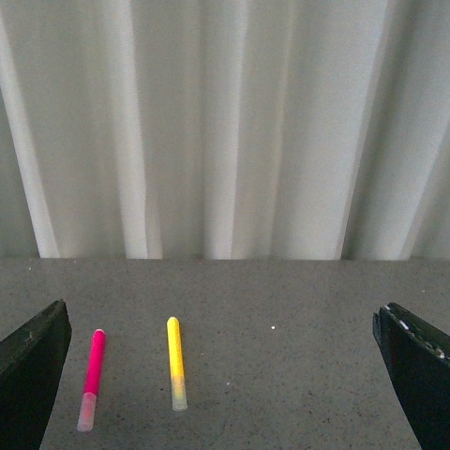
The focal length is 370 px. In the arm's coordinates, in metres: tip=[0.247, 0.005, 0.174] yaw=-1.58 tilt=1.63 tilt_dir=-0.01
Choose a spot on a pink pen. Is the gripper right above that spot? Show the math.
Pink pen: pixel (95, 367)
Where the gripper would land: below the image
Gap right in the image ≈ -0.122 m
Gap up in the image ≈ 0.230 m
Image right, in the arm's axes = (cos(yaw), sin(yaw)) = (cos(-1.58), sin(-1.58)) = (-0.009, -1.000)
Image up, in the arm's axes = (-sin(yaw), cos(yaw)) = (1.000, -0.009)
Move = gap right × image right + gap up × image up = -0.122 × (-0.009, -1.000) + 0.230 × (1.000, -0.009) = (0.231, 0.120) m
Goal = tip + move = (0.247, 0.005) + (0.231, 0.120) = (0.478, 0.125) m
Distance to move = √(0.231² + 0.120²) = 0.260 m
Lined up (within 0.02 m)? 0.260 ≥ 0.02, so no
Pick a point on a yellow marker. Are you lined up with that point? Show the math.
Yellow marker: pixel (176, 363)
Where the gripper would land: below the image
Gap right in the image ≈ -0.029 m
Gap up in the image ≈ 0.239 m
Image right, in the arm's axes = (cos(yaw), sin(yaw)) = (cos(-1.58), sin(-1.58)) = (-0.009, -1.000)
Image up, in the arm's axes = (-sin(yaw), cos(yaw)) = (1.000, -0.009)
Move = gap right × image right + gap up × image up = -0.029 × (-0.009, -1.000) + 0.239 × (1.000, -0.009) = (0.239, 0.027) m
Goal = tip + move = (0.247, 0.005) + (0.239, 0.027) = (0.486, 0.032) m
Distance to move = √(0.239² + 0.027²) = 0.241 m
Lined up (within 0.02 m)? 0.241 ≥ 0.02, so no
